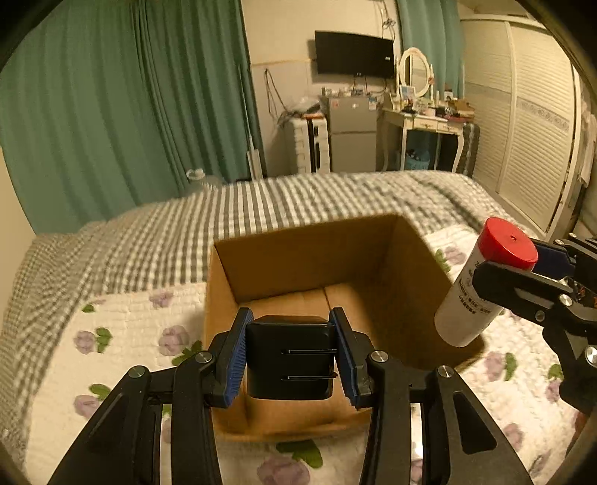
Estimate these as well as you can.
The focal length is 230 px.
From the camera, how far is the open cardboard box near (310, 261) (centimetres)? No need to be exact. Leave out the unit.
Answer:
27
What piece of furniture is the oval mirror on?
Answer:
The oval mirror is on the white dressing table.
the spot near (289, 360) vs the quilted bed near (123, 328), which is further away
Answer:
quilted bed
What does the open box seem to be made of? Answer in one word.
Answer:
Cardboard
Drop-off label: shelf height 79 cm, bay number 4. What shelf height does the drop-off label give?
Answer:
The label gives a shelf height of 79 cm.
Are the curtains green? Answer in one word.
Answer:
Yes
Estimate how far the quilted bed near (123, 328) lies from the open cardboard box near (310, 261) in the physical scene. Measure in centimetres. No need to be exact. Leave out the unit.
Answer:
29
